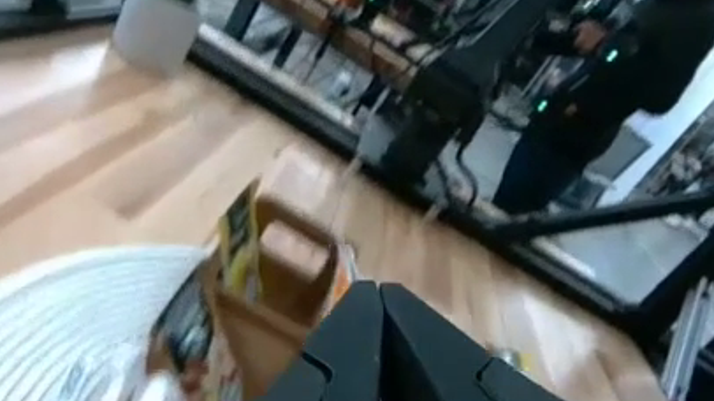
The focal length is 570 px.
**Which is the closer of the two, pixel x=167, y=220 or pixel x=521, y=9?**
pixel x=167, y=220

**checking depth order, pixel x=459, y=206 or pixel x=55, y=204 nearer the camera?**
pixel x=55, y=204

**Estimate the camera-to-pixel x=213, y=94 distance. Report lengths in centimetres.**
approximately 62.5 cm

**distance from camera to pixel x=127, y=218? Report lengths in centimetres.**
approximately 36.1 cm

